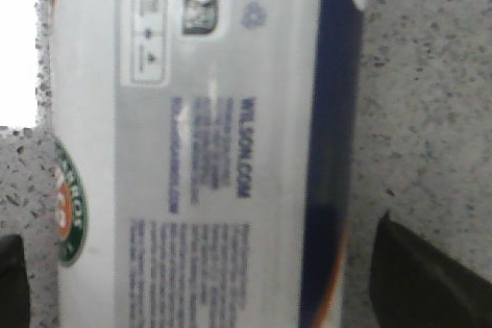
Prompt: distance from fingertips to the can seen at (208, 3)?
Response: 2.5 inches.

